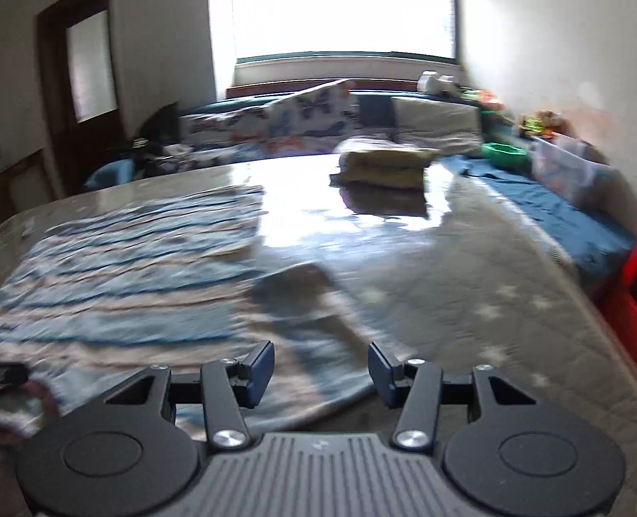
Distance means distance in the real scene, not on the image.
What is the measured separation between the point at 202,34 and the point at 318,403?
88.22 inches

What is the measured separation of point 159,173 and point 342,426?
1.629 m

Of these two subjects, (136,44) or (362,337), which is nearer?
(362,337)

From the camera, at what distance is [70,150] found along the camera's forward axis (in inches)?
77.25

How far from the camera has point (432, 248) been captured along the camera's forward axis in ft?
1.002

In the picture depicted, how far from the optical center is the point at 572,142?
1055 mm

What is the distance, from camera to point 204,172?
56.9 cm

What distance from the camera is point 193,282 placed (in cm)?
26.6

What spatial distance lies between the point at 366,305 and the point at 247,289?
95mm

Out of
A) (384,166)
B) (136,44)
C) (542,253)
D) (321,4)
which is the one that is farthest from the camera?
(321,4)

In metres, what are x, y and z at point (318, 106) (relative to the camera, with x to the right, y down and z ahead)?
(0.002, -0.909, 1.722)

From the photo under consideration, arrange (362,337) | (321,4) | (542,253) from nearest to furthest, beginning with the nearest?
(362,337)
(542,253)
(321,4)

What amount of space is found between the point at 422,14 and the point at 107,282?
10.201 feet

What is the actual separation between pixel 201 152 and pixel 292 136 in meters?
0.541

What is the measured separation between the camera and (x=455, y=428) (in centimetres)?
14.3

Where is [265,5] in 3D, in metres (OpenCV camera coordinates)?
(-0.456, -2.194, 2.019)

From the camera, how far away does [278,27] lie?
2154 mm

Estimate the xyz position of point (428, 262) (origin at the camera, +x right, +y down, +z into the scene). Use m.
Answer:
(0.105, 0.003, 0.287)

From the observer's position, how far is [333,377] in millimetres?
180

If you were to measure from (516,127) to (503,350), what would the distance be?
1944mm

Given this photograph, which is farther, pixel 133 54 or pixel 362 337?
pixel 133 54

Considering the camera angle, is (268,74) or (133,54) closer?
(133,54)

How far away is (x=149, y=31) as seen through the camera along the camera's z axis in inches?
58.09
